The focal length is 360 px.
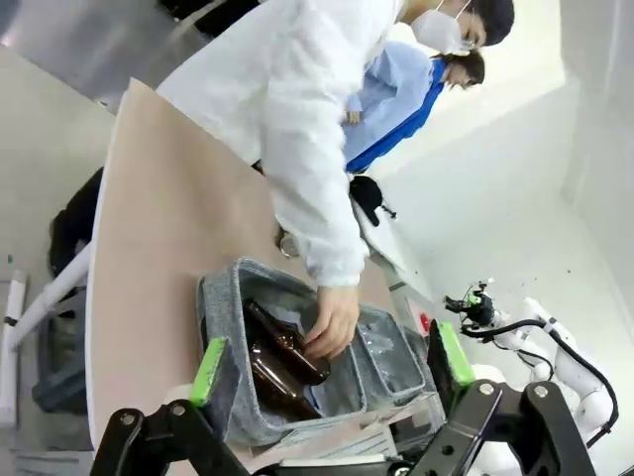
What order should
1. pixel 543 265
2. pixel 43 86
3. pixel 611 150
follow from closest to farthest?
1. pixel 43 86
2. pixel 611 150
3. pixel 543 265

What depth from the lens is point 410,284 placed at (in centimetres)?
247.4

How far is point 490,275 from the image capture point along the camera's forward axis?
357.3cm

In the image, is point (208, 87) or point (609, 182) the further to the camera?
point (609, 182)

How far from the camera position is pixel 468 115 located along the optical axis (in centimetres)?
222.5

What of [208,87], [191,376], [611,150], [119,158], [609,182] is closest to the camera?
[191,376]

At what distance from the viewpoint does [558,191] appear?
3169mm

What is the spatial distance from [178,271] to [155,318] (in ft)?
0.289

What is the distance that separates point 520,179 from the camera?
2.877 meters

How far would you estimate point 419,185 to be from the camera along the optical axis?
274.8 cm

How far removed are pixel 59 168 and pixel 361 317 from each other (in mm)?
1236

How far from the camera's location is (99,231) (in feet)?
1.169

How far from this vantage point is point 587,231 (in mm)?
2990

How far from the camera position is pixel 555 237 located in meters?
3.215

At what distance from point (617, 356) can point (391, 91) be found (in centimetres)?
339.0

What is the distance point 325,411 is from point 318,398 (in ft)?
0.087

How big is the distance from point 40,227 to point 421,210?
2.812 m

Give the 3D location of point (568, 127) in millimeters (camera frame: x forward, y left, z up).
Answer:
(2329, -2058, 951)

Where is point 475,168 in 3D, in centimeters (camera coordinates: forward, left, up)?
(264.6, -127.2, 60.3)

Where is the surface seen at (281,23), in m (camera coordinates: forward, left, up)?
(0.615, 0.070, 0.434)

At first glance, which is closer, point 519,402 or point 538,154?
point 519,402

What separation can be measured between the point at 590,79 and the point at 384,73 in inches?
67.74

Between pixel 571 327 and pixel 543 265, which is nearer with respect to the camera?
pixel 571 327
